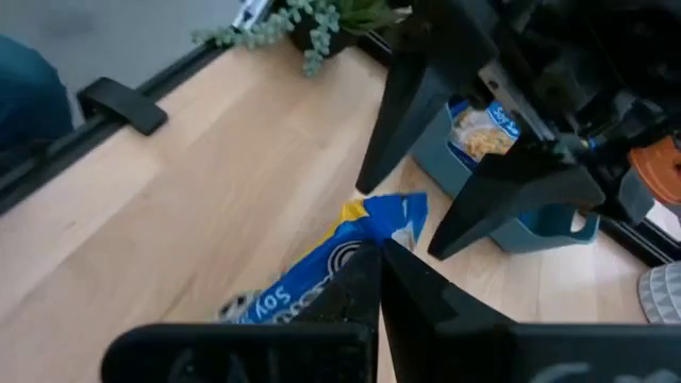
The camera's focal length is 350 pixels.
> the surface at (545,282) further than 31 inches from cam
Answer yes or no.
no
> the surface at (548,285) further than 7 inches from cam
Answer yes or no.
yes
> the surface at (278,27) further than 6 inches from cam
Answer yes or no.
yes
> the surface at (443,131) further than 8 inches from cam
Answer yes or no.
yes
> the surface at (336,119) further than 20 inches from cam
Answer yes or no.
no
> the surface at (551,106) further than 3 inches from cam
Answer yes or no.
yes
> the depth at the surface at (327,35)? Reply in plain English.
It's about 13.1 inches away.
